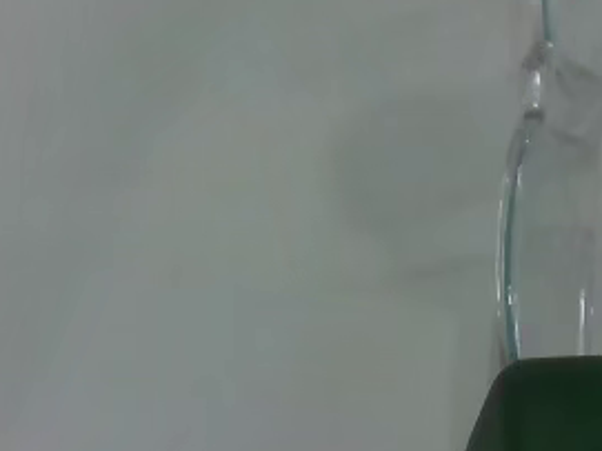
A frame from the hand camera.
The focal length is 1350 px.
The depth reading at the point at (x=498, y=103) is 32.5 cm.
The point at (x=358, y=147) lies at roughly 33.6 cm from the camera.
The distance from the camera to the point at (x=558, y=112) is 31.9 cm.
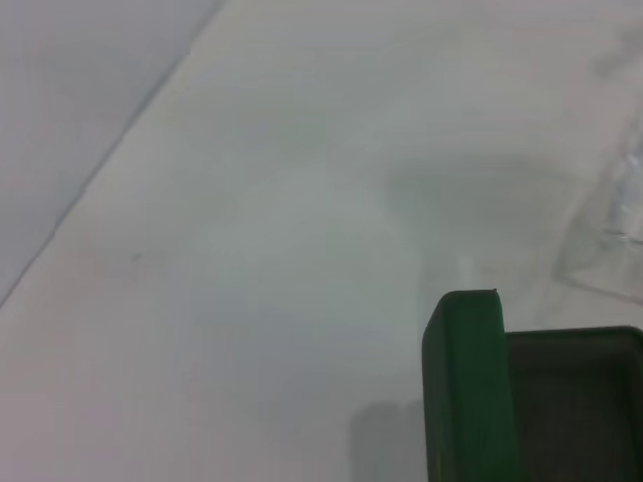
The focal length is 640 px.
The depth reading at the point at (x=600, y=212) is 34.5 cm.
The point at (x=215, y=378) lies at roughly 35.5 cm from the camera.
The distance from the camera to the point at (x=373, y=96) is 41.8 cm.
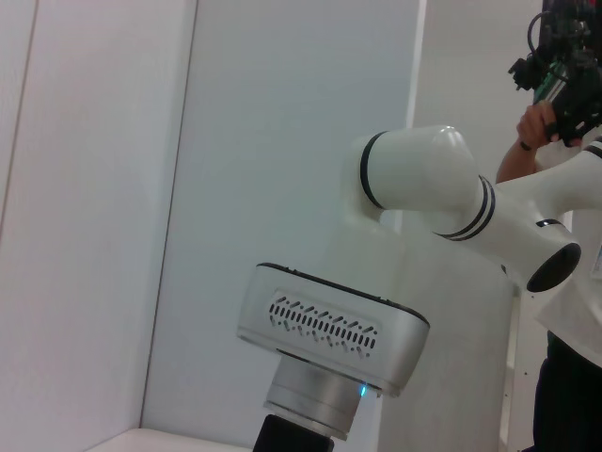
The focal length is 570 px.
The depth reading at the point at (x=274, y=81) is 98.7 cm.
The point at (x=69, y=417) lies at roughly 75.2 cm from the camera.
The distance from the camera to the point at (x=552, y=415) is 107.9 cm.
